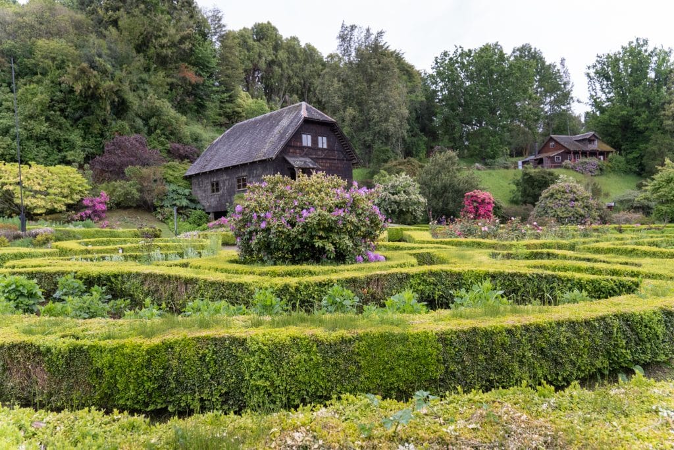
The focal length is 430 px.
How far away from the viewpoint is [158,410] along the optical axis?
3596mm

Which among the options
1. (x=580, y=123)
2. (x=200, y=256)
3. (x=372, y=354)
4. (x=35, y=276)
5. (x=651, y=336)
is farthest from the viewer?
(x=580, y=123)

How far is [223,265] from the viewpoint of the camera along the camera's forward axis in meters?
7.78

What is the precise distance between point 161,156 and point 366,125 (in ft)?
66.8

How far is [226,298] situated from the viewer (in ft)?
20.6

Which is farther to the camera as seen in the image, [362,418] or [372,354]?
[372,354]

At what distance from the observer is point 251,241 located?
842 cm

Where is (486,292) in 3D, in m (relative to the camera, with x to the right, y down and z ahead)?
(1.90, 0.86, 5.42)

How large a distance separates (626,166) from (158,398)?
179 feet

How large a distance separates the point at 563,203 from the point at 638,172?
34.2m

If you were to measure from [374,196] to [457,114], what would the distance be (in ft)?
155

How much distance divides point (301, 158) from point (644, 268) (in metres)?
20.7

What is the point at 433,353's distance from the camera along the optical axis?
3545mm

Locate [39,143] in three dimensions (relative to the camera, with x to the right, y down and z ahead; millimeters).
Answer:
(-19994, -5435, 28531)

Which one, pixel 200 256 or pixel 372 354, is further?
pixel 200 256

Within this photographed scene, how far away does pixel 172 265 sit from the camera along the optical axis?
823cm

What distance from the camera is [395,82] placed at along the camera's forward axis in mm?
43000

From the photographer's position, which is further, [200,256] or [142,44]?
[142,44]

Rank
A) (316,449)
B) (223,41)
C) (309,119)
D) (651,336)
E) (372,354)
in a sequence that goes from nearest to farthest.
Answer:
1. (316,449)
2. (372,354)
3. (651,336)
4. (309,119)
5. (223,41)

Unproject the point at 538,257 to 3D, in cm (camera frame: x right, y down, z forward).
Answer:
(441, 71, 931)

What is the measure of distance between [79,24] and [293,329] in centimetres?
4350

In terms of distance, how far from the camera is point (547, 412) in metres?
2.87

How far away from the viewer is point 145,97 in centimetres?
3472
